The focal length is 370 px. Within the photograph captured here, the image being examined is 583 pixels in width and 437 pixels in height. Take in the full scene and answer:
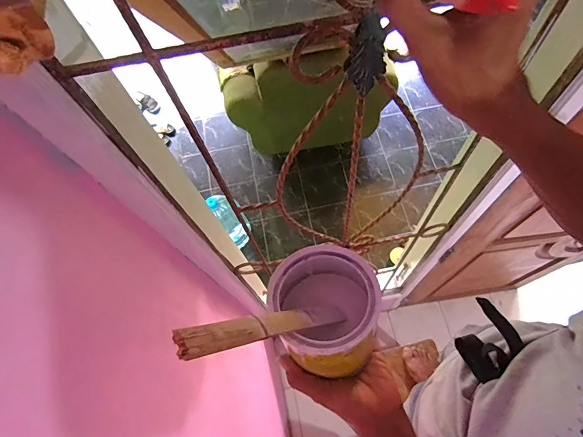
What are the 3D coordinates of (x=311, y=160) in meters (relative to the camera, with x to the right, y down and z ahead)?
(0.128, -0.364, 2.318)

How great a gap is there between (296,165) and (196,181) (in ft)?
2.370

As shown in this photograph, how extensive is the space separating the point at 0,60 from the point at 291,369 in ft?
1.124

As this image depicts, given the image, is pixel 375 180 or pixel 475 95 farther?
pixel 375 180

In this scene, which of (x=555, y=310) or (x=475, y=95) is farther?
(x=555, y=310)

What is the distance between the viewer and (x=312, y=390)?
39.0 cm

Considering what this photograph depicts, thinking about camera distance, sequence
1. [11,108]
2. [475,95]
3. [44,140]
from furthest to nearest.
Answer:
[44,140] > [11,108] > [475,95]

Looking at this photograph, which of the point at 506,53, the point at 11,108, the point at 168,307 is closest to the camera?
the point at 506,53

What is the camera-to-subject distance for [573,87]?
1.634 ft

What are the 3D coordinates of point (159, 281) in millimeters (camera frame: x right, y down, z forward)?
(-226, 108, 654)

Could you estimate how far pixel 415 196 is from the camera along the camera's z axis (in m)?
2.275

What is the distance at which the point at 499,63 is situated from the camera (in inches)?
8.14

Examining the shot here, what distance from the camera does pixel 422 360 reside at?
1309 mm

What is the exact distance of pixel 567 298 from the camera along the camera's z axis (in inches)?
76.00

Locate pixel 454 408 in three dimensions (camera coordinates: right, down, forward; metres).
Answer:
(0.193, 0.224, 0.426)

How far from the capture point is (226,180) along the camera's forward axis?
100.23 inches

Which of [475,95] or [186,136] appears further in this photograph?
[186,136]

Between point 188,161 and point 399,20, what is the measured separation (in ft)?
8.603

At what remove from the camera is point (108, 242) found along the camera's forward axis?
1.669ft

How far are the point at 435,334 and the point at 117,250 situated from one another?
1.975 m

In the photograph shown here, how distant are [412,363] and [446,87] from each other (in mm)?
1277

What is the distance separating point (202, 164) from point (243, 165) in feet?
0.989

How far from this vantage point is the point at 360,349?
407mm
